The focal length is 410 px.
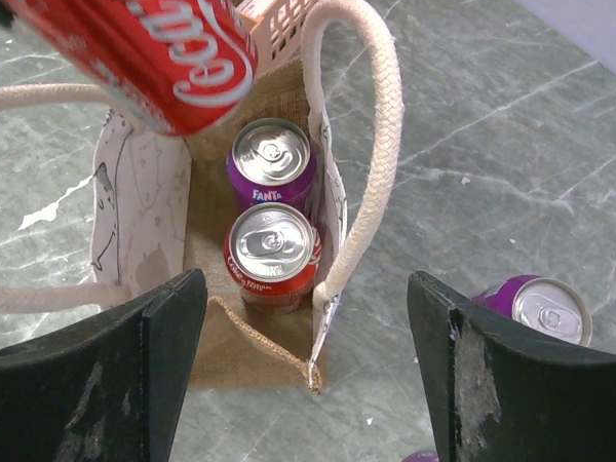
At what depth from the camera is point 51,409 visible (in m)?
0.06

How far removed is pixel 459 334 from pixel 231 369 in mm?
276

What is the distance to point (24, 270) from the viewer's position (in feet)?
1.19

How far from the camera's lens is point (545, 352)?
0.07m

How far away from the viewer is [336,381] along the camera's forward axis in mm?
343

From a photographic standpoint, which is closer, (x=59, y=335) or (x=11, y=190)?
(x=59, y=335)

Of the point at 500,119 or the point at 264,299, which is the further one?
the point at 500,119

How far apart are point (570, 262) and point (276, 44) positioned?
36.6 centimetres

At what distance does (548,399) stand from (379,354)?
30.4 centimetres

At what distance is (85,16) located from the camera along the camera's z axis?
5.16 inches

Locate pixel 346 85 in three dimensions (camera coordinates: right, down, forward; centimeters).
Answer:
(4.3, -16.1, 44.4)

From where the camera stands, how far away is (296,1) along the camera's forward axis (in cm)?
39.4

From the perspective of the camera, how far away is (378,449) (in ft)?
1.07

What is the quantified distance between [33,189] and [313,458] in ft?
1.15

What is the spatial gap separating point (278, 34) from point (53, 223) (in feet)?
0.92

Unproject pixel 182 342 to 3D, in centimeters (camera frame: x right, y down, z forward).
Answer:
(-3.7, 3.3, 12.1)

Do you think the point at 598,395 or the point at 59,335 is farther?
the point at 59,335

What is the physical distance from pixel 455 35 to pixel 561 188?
21.9 cm

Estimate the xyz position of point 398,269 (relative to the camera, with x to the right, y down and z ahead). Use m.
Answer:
(0.086, 0.036, 0.378)

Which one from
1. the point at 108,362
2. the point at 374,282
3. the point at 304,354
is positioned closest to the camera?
the point at 108,362

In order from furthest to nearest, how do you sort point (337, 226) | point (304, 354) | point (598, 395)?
point (304, 354) > point (337, 226) > point (598, 395)

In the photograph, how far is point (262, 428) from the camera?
329 mm

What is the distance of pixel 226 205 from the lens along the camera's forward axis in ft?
1.27
